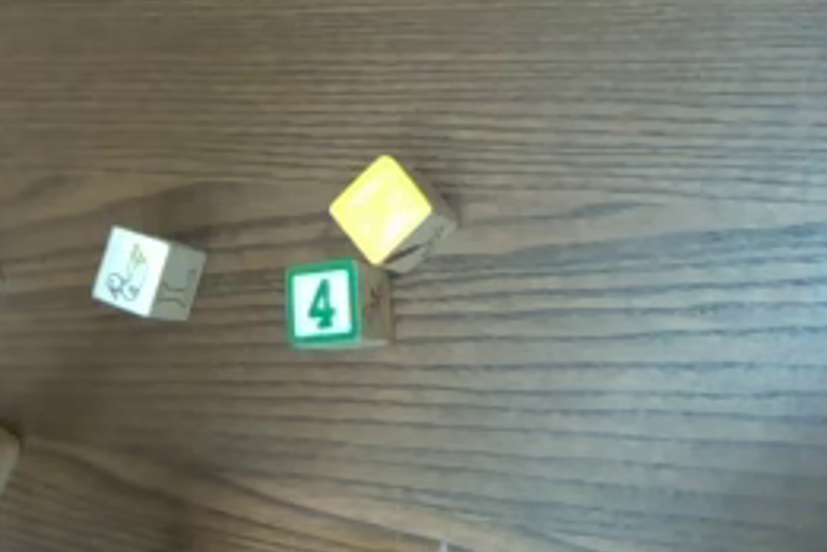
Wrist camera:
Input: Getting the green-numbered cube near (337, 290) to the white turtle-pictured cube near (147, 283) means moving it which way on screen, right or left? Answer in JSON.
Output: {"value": "left"}
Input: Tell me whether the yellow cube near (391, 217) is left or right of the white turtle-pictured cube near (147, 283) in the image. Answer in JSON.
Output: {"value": "right"}
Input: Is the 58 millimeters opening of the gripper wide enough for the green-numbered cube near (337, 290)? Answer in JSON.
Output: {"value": true}
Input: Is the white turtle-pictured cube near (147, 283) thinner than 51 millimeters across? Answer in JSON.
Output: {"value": true}
